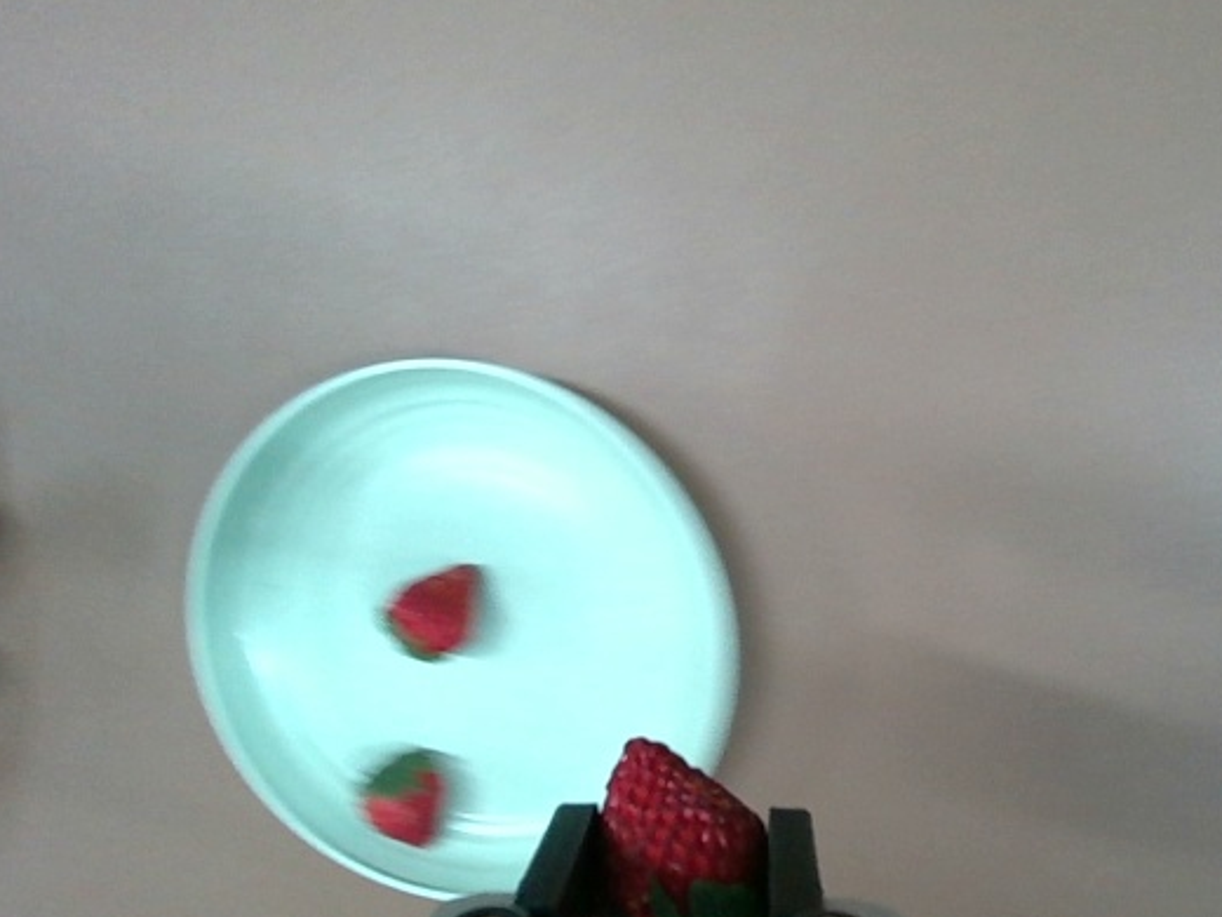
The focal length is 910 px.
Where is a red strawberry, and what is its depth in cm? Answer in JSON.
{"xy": [687, 849], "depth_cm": 14.1}
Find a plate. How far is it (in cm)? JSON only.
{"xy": [405, 469], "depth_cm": 33.1}
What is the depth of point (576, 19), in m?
0.300
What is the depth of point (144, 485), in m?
0.353
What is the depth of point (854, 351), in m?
0.307
